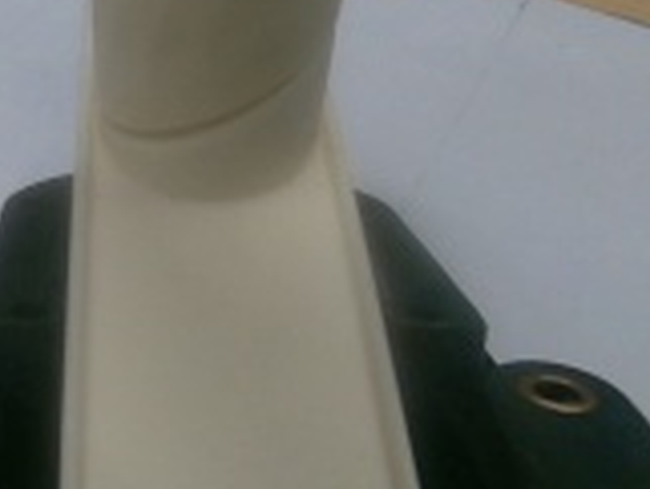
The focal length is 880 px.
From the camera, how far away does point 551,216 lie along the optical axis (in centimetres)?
22.3

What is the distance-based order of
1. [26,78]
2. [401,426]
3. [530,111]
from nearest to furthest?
[401,426], [26,78], [530,111]

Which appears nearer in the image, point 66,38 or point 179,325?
point 179,325

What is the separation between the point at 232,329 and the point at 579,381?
3.0 centimetres

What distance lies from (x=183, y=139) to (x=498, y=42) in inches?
7.64

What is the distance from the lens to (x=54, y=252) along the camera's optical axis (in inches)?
3.49

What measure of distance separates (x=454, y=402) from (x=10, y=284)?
0.141 feet

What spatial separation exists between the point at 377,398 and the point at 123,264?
28 millimetres

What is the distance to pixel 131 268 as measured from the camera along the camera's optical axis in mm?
87

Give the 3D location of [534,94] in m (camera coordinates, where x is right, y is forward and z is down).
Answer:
(0.055, 0.255, -0.041)

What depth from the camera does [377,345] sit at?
8.5 centimetres

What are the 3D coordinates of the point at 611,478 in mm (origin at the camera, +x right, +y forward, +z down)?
(20, 69, 17)

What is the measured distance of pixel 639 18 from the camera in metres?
0.32

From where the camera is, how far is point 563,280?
8.25 inches

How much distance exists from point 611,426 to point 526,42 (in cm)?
21.3

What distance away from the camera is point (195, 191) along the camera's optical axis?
0.310 feet

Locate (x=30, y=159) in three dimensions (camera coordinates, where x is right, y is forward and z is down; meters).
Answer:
(-0.072, 0.205, -0.021)

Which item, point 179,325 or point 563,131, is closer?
point 179,325

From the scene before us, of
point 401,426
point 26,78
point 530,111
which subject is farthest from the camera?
point 530,111

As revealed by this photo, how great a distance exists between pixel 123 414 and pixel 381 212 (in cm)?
4.1

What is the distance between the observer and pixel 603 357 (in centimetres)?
19.7

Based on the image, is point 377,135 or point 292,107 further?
point 377,135

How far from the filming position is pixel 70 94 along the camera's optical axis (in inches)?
8.83
